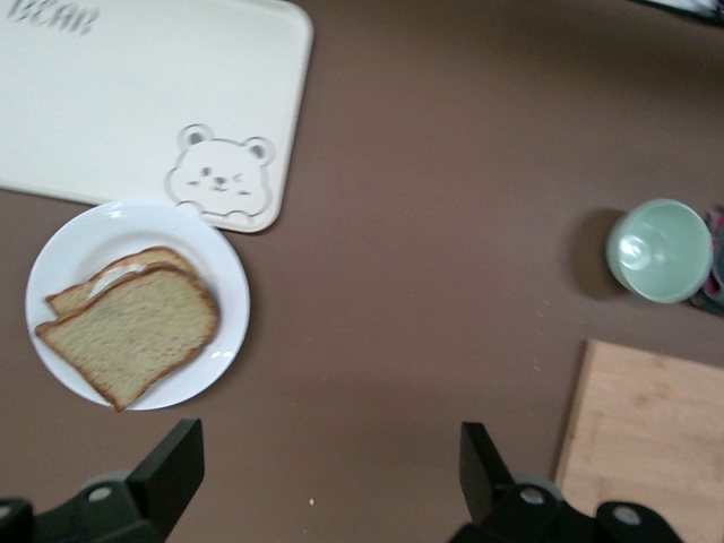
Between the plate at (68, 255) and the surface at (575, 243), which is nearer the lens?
the plate at (68, 255)
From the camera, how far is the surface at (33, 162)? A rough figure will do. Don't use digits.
forty-eight centimetres
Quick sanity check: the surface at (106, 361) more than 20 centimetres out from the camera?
yes
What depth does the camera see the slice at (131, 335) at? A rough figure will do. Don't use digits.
forty-four centimetres
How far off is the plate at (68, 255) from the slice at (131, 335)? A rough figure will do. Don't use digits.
twelve centimetres
